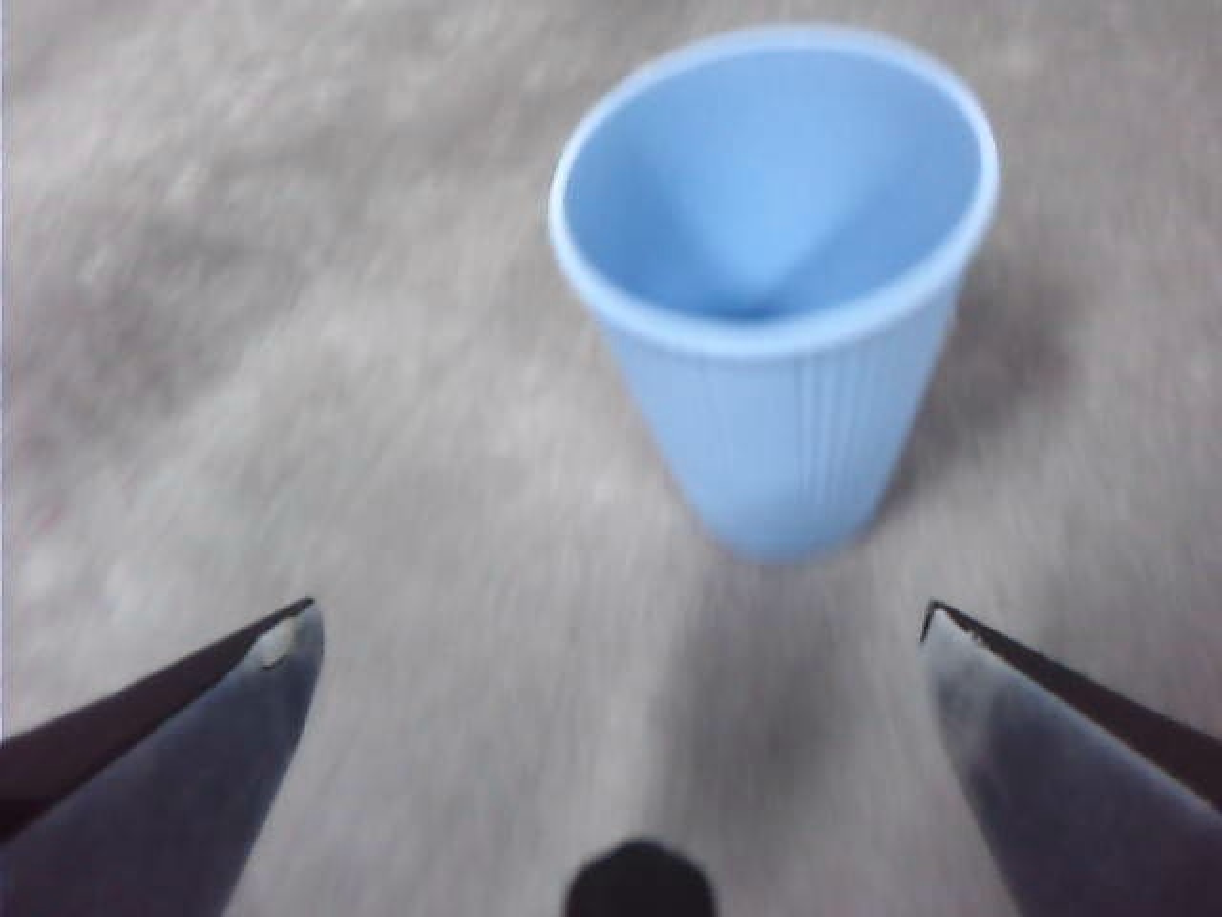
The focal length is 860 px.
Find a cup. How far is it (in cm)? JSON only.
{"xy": [770, 211], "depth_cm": 20.9}
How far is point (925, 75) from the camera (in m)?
0.164
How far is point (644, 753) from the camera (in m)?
0.212
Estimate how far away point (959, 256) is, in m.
0.142
